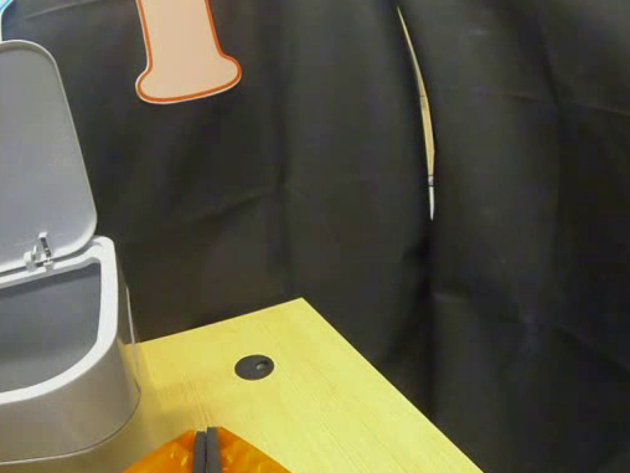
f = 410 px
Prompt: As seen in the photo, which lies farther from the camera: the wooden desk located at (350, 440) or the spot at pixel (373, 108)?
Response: the spot at pixel (373, 108)

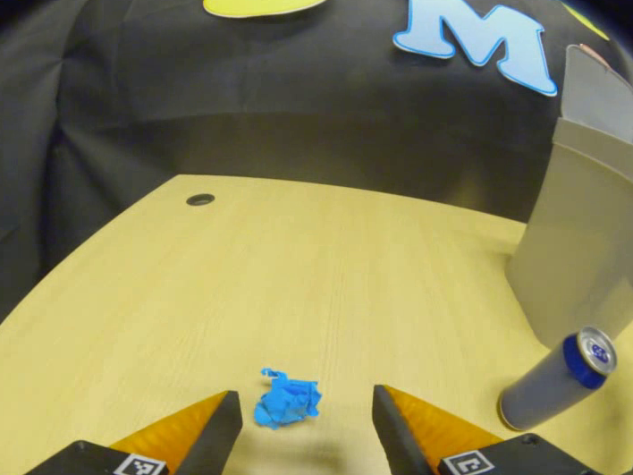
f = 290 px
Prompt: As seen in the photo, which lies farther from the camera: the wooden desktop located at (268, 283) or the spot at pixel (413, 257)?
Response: the spot at pixel (413, 257)

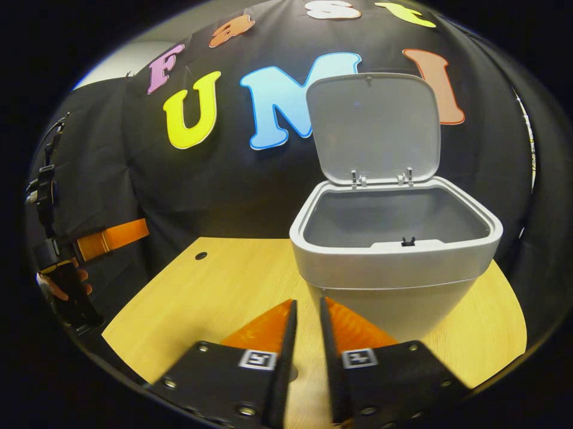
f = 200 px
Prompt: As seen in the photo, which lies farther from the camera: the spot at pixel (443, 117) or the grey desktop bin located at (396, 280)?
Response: the spot at pixel (443, 117)

